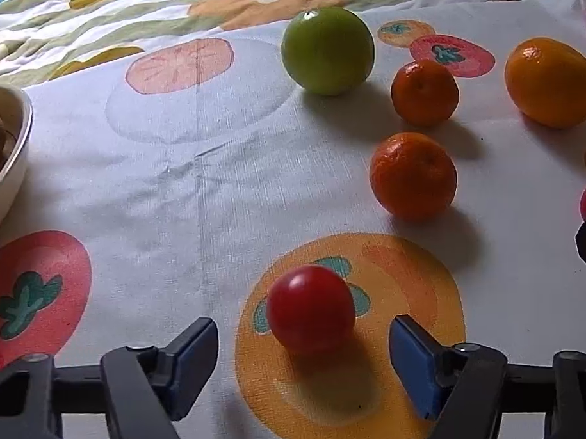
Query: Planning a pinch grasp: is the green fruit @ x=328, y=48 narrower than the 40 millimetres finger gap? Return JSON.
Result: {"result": false}
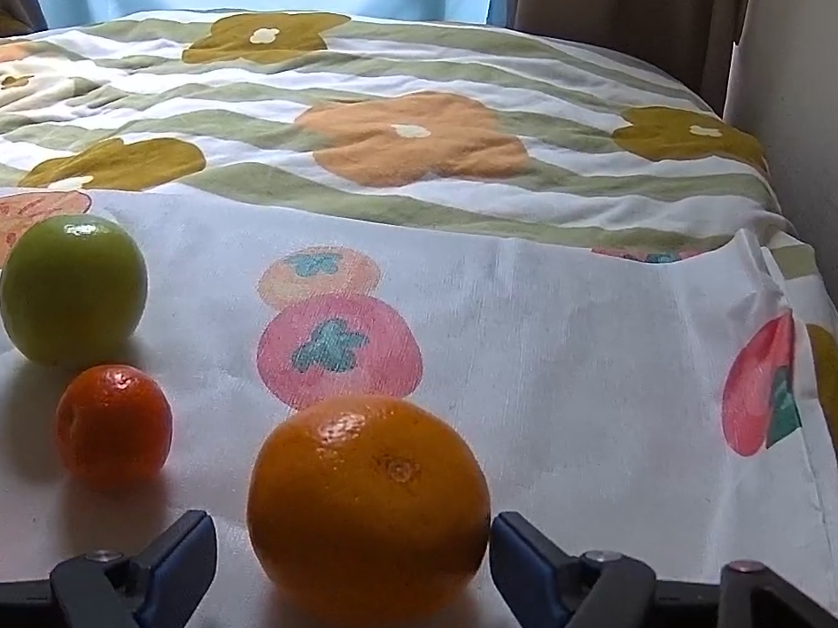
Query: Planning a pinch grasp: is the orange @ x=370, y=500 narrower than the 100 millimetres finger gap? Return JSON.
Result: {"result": true}
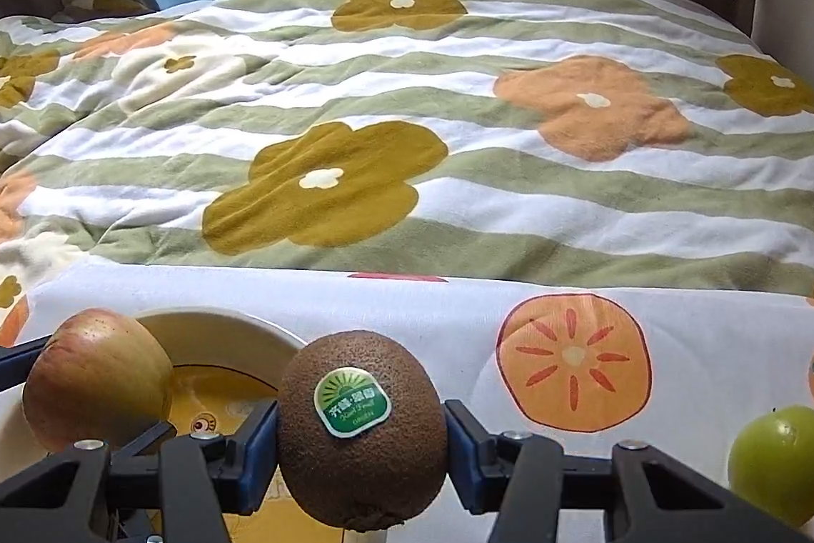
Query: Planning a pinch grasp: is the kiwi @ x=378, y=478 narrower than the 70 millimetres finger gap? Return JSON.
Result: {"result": true}
